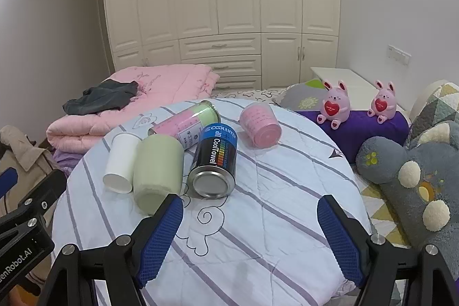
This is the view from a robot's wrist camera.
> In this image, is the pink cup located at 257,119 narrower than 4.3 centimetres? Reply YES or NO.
NO.
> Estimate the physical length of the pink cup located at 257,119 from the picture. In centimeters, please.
8.8
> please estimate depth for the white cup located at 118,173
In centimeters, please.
27.1
